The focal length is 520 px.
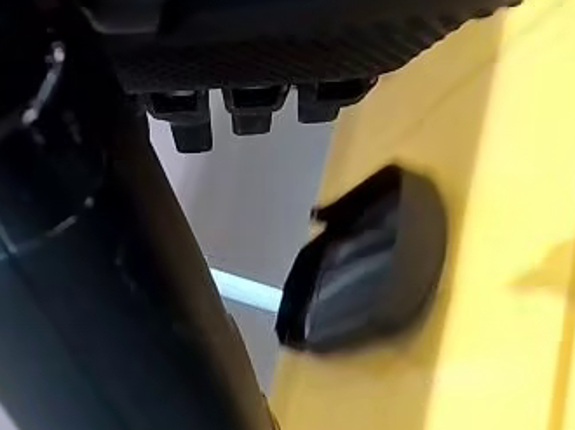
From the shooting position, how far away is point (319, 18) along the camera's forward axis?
0.060 meters

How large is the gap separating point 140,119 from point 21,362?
0.032 m

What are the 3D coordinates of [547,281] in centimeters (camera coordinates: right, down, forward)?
(14.3, 3.9, 32.3)

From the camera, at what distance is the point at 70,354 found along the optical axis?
56 mm

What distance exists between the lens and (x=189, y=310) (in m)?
0.064

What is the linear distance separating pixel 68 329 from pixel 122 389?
1.1cm

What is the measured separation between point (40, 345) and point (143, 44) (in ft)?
0.122

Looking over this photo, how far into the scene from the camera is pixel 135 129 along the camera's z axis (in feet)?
0.197

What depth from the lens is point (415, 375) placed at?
397 millimetres

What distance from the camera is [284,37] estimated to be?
0.064m

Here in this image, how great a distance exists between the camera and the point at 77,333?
2.19 inches

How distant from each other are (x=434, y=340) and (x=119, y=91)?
0.373 metres

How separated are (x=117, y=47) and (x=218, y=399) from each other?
47mm

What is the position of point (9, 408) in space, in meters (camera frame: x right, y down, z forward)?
(-0.035, 0.025, 0.061)

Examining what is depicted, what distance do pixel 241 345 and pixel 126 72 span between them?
0.042 m

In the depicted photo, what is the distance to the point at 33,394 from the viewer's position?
5.8 cm

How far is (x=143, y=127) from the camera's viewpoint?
6.4cm

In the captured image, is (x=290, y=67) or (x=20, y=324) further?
(x=290, y=67)

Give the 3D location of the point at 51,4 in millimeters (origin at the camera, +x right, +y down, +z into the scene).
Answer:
(-22, -20, 49)
